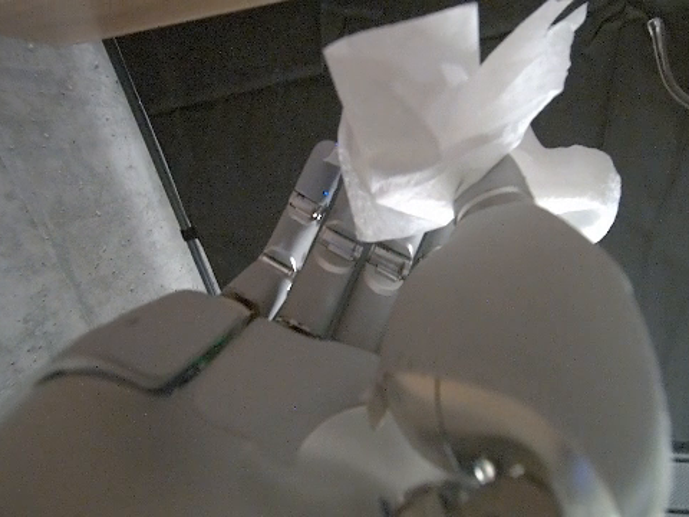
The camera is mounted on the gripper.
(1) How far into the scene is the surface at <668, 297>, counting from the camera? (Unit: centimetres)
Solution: ~49.4cm.
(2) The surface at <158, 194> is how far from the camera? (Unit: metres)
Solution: ~0.660m.
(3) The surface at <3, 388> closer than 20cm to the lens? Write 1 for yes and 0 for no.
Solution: 0
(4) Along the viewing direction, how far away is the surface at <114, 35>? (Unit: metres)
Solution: ~0.517m.
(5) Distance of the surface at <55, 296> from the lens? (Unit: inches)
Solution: ~19.6in.
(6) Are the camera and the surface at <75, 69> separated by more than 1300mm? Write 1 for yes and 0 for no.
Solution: 0
